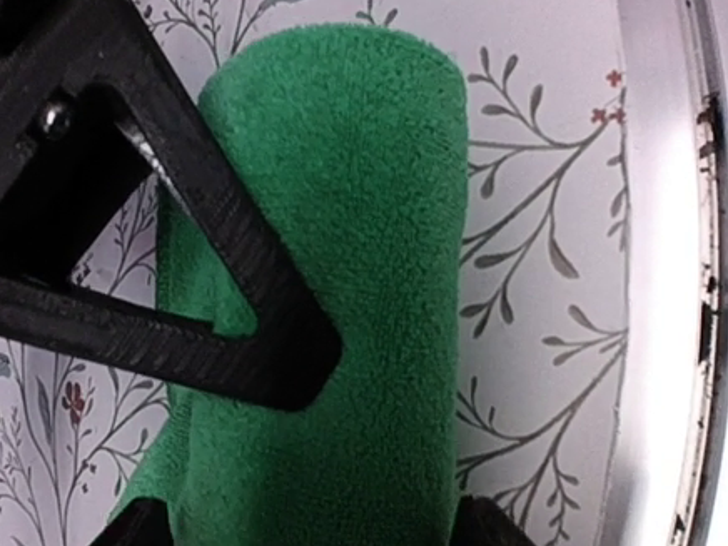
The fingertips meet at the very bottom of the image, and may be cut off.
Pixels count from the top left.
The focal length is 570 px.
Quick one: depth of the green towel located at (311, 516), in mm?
94
